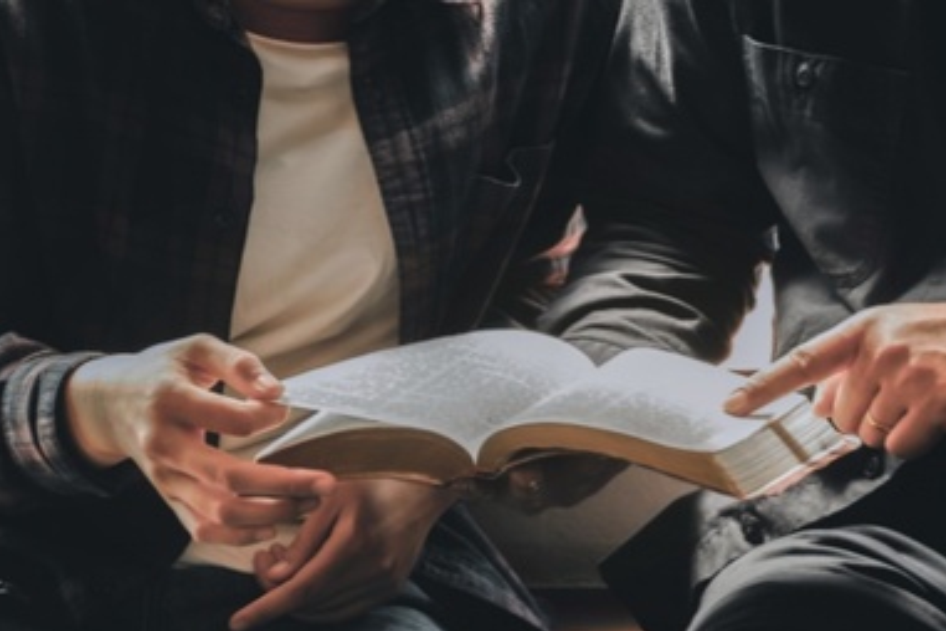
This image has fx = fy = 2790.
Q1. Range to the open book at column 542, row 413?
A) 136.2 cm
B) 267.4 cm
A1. A

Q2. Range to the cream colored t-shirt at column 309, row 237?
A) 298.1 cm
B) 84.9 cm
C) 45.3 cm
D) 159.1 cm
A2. D

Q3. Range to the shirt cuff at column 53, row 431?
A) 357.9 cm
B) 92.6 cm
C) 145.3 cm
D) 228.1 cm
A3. C

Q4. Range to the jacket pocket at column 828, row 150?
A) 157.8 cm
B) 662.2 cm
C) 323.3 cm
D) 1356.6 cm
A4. A

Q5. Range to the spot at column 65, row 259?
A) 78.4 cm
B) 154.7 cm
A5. B

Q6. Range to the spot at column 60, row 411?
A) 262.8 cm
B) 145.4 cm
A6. B

